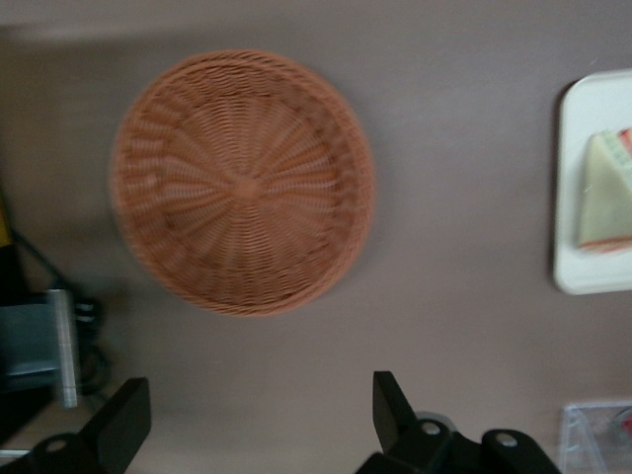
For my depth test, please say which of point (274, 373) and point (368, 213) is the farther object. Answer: point (274, 373)
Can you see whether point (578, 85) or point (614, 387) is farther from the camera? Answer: point (614, 387)
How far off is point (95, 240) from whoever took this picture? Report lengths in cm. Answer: 50
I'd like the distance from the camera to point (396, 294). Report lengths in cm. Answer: 51
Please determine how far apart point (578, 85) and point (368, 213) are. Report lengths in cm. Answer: 29
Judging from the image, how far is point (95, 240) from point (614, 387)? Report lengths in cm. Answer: 74
